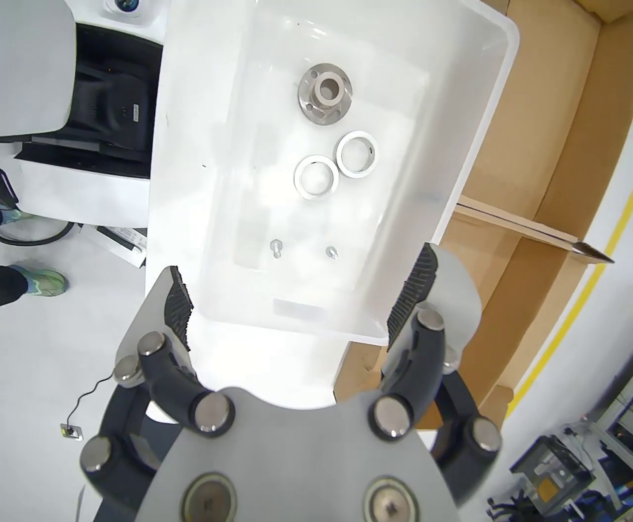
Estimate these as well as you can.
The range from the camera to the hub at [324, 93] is 23.3 cm.
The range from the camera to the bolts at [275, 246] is 29.1 cm.
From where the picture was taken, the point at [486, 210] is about 23.6 cm away.
